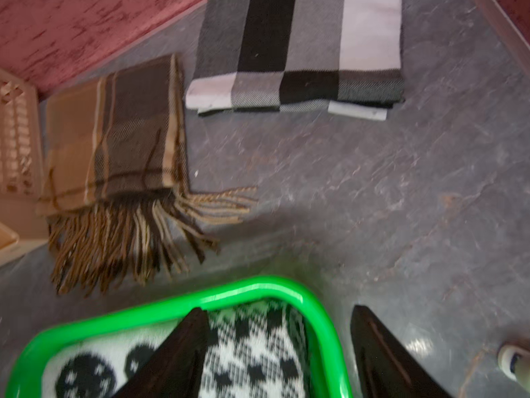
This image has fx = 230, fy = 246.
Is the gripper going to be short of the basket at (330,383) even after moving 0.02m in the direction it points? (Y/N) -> Y
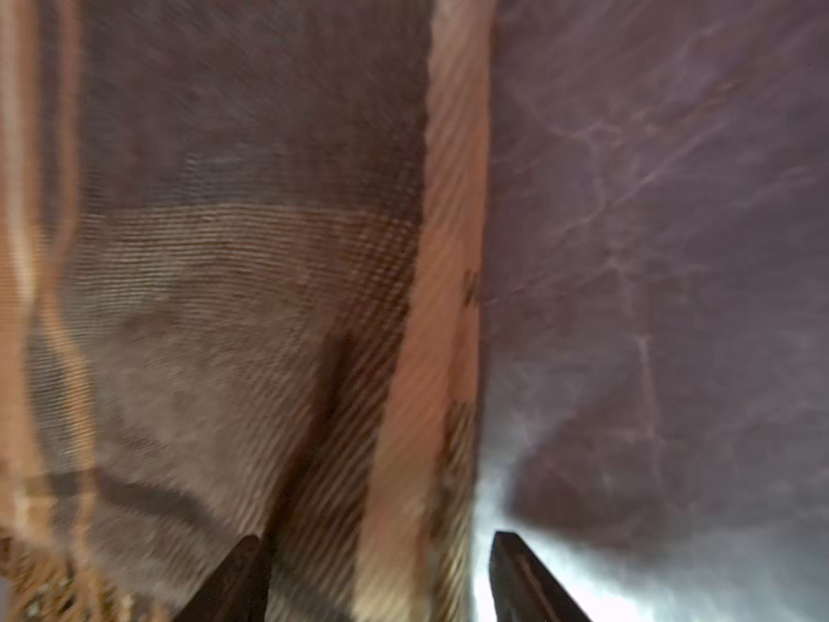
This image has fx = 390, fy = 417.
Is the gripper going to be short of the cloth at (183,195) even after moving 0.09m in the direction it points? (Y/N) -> N
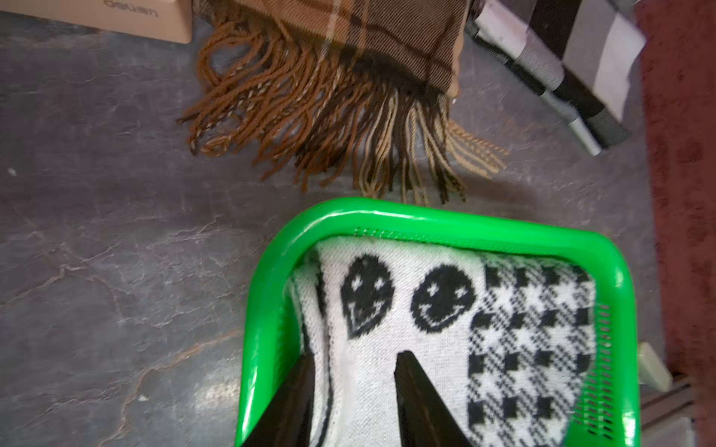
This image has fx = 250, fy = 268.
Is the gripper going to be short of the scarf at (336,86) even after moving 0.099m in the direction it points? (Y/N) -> Y
